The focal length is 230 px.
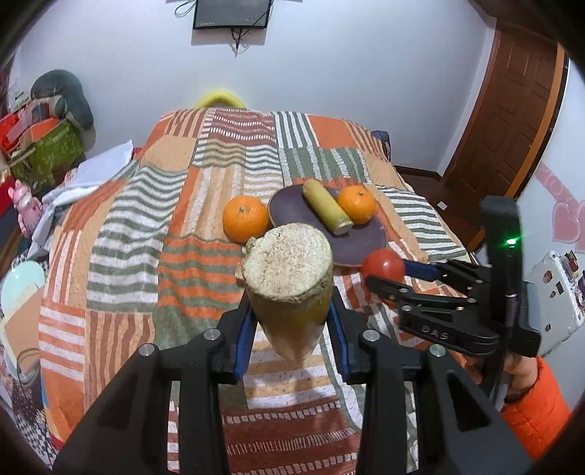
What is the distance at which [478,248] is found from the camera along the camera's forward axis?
1.055 meters

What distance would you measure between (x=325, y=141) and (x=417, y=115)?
4.769ft

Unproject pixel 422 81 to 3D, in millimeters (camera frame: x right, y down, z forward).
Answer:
(967, -1158, 1188)

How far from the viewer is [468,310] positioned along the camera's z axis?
0.396 feet

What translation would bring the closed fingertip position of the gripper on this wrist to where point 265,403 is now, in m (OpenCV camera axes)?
(-0.025, 0.115, 0.027)

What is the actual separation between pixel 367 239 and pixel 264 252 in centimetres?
28.6

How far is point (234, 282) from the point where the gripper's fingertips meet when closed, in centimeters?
14.1

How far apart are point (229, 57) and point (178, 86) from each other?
1.076 feet

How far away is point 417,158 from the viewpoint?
177.1cm

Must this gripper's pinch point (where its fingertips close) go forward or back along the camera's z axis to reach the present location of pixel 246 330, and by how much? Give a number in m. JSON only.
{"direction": "back", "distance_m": 0.048}

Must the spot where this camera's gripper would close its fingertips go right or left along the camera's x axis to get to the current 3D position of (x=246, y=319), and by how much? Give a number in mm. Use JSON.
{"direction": "left", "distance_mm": 20}

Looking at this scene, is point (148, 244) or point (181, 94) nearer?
point (148, 244)

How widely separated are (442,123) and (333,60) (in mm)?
1188

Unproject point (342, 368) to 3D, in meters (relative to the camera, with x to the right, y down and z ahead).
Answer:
(0.017, 0.046, 0.066)

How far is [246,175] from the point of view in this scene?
0.412 metres

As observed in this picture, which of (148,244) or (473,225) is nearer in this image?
(148,244)

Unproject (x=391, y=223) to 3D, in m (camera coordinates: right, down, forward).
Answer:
(0.181, -0.023, 0.389)

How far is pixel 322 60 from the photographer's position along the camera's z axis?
1.034 meters

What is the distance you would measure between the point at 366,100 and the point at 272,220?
143.4 cm

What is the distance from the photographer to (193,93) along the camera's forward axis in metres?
1.015

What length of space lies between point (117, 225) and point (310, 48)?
1.335 m

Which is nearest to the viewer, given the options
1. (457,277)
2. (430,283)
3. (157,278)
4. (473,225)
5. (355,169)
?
(457,277)

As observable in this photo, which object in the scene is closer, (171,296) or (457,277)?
(457,277)

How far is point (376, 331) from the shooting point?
77 millimetres

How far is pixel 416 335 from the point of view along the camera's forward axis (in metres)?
0.132

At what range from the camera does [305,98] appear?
3.994 ft

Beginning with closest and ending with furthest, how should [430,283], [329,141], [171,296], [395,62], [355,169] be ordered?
[171,296] < [430,283] < [355,169] < [329,141] < [395,62]
